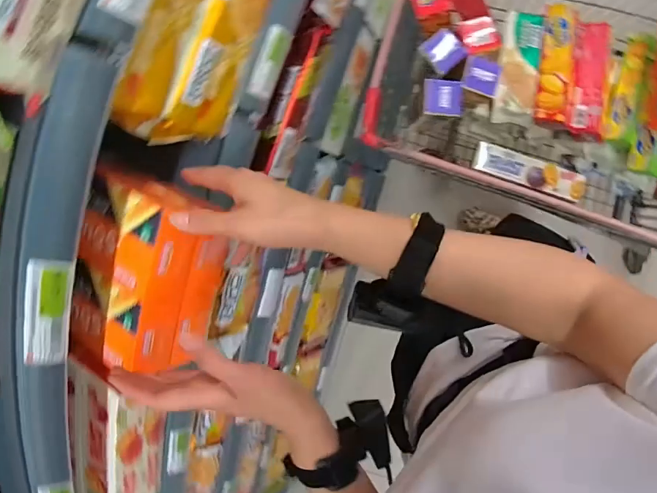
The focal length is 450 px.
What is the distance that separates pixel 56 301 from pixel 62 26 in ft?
0.60

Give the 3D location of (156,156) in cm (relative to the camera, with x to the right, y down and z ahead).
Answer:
(-20.6, -9.7, 49.7)

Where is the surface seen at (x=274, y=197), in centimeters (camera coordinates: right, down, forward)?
(-4.1, -3.6, 34.5)

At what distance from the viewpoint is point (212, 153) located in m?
0.49

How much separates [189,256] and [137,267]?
0.06 metres

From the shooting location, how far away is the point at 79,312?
1.317ft

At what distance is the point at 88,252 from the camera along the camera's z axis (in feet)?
1.28

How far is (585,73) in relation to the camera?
64.0 cm

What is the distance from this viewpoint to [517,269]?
29.8cm

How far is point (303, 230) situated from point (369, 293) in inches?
2.87

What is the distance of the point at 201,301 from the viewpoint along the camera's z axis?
0.46 metres

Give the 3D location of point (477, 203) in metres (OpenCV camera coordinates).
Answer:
(0.405, -0.113, 1.185)

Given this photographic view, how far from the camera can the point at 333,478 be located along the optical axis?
35.3 cm

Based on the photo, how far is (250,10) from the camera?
0.42m

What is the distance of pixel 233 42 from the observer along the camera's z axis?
42.0 cm
